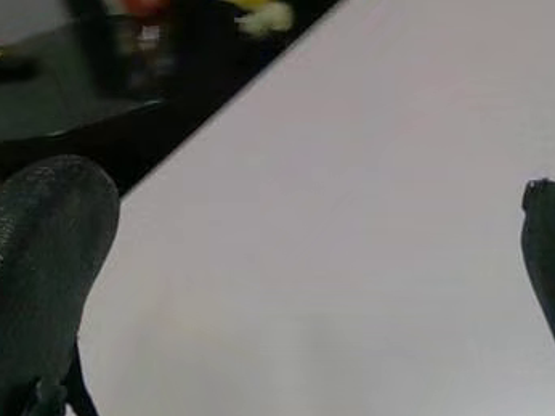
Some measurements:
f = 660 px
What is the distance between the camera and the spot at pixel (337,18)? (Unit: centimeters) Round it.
About 66 cm
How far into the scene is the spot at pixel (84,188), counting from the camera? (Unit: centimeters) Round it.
About 9 cm
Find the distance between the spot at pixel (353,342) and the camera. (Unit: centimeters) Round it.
About 30 cm
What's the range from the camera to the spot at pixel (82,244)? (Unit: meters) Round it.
About 0.09 m
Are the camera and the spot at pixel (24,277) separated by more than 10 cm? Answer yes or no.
No
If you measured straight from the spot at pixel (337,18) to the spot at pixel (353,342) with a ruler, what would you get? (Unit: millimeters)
About 438 mm
